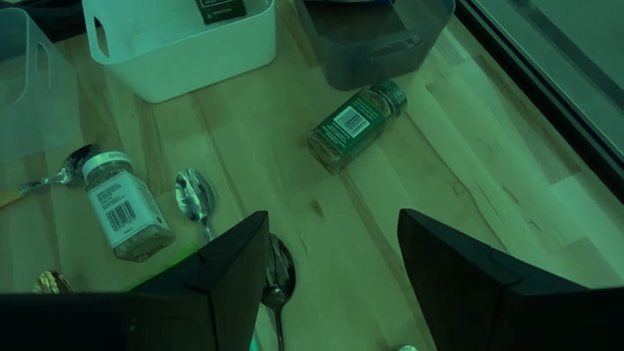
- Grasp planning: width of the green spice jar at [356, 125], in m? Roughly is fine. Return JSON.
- {"estimate_m": 0.05}
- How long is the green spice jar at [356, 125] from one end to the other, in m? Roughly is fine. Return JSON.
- {"estimate_m": 0.11}
